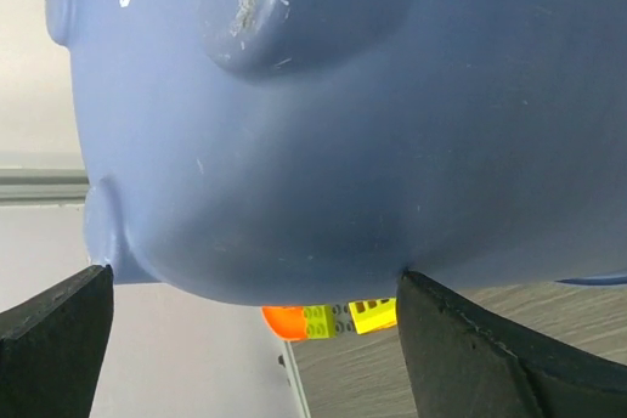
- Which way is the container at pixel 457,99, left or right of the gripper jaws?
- right
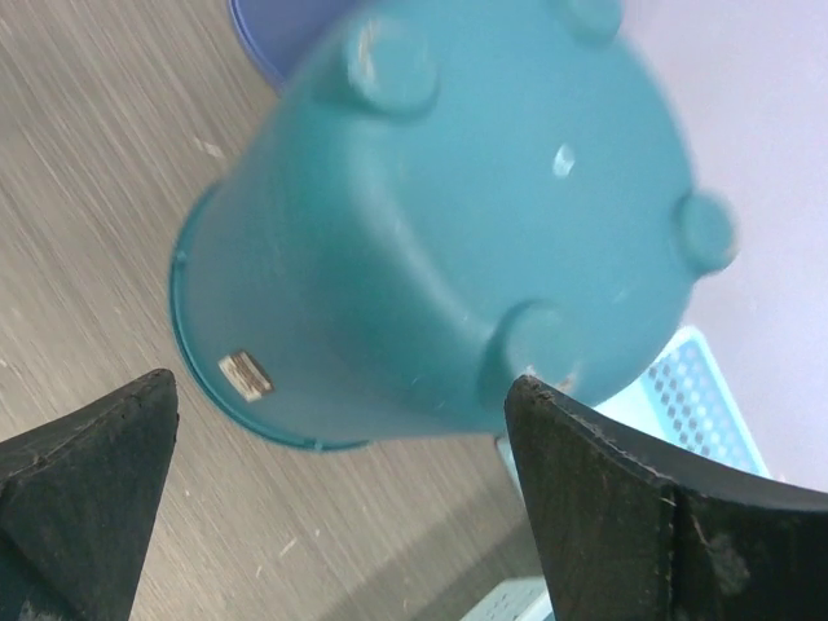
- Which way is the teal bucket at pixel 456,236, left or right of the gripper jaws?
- right
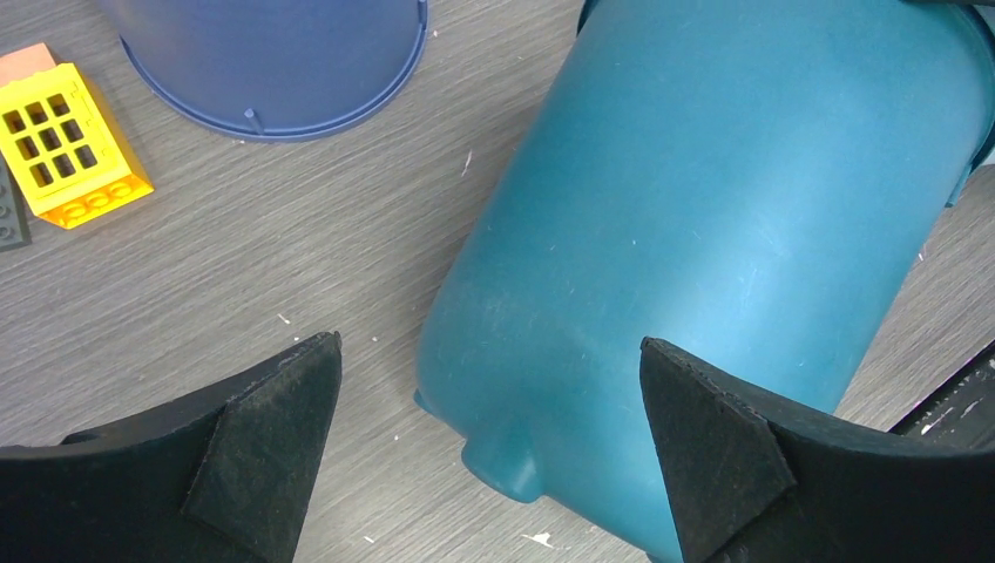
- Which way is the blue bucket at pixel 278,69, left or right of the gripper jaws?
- left
